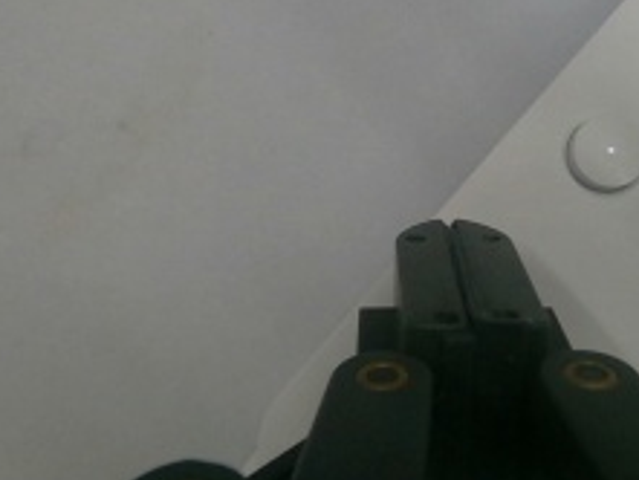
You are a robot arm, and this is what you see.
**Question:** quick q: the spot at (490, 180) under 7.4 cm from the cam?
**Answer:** No.

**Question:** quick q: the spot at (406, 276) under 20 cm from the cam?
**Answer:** Yes.

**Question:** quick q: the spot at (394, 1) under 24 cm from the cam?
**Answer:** Yes.

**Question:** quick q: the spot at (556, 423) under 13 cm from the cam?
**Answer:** Yes.

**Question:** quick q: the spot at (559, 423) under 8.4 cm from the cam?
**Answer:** Yes.

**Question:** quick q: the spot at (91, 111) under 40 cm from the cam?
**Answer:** Yes.

